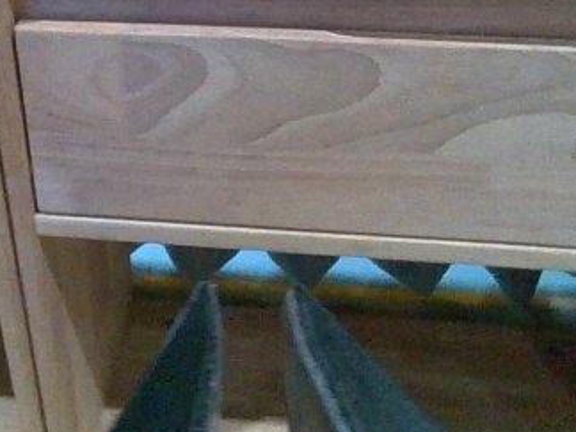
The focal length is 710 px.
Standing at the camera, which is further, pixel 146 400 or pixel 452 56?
pixel 452 56

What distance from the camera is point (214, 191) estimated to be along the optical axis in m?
0.453

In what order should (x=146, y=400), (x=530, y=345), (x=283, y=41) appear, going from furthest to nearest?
(x=530, y=345), (x=283, y=41), (x=146, y=400)

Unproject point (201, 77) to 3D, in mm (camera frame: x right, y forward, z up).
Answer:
(-50, 404, 81)

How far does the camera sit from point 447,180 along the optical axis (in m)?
0.446

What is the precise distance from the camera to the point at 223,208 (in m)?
0.461

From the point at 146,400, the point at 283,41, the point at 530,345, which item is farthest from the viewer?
the point at 530,345

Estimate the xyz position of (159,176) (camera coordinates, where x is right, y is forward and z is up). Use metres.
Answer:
(-0.083, 0.448, 0.025)

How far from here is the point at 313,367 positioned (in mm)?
84

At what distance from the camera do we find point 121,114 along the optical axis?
1.380ft

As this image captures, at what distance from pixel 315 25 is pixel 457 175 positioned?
0.417 ft

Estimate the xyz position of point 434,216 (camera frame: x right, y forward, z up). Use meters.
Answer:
(0.090, 0.461, 0.001)

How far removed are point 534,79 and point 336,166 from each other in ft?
0.393

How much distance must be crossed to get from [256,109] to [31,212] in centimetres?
17.8

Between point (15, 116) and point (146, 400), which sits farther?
point (15, 116)

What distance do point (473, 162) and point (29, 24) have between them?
0.275m

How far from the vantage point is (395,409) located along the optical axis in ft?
0.256

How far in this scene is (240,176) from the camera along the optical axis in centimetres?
44.5

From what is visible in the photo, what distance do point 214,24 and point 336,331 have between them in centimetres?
33.0

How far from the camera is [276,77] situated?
0.404 metres

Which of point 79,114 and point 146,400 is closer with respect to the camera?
point 146,400

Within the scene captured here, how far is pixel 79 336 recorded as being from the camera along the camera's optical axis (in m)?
0.636

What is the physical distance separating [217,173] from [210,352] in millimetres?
365
